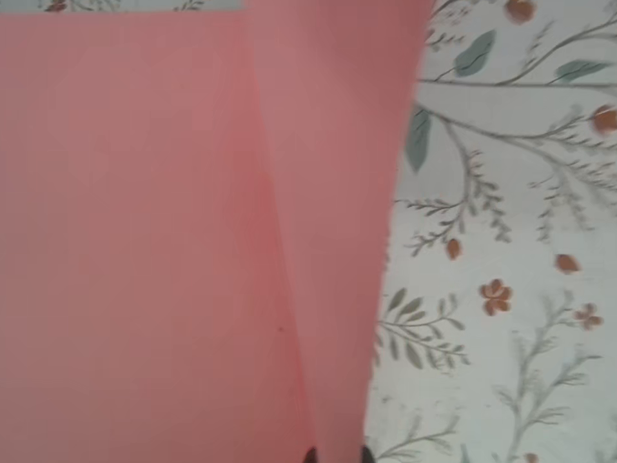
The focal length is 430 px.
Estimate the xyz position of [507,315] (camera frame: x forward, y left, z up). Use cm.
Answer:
(21.5, -10.2, -4.0)

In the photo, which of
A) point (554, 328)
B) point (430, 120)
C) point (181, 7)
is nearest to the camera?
point (554, 328)

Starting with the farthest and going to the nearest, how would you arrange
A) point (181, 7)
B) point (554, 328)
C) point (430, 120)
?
point (181, 7), point (430, 120), point (554, 328)

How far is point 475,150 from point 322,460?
18.3cm

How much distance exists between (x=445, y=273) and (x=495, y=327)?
0.118ft

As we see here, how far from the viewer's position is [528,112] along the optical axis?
22.4 centimetres

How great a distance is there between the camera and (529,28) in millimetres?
229

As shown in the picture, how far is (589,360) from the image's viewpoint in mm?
205

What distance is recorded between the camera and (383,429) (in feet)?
0.726

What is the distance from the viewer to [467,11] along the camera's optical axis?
23.7 cm

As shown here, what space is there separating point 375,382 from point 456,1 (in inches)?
7.97

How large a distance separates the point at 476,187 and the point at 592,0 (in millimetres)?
116

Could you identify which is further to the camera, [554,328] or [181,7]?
[181,7]

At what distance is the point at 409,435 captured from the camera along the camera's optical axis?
0.219 meters

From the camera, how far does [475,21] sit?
0.235 metres

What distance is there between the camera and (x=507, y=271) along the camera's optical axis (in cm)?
21.8

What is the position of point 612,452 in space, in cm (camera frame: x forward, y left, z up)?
(19.9, -14.7, -10.0)

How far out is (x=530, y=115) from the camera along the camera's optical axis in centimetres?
22.4

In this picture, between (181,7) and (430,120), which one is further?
(181,7)

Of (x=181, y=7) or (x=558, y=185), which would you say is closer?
(x=558, y=185)

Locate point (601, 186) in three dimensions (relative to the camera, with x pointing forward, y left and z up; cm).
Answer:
(21.2, -15.2, 2.2)

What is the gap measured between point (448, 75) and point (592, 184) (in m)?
0.093

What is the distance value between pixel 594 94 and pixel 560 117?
0.021m
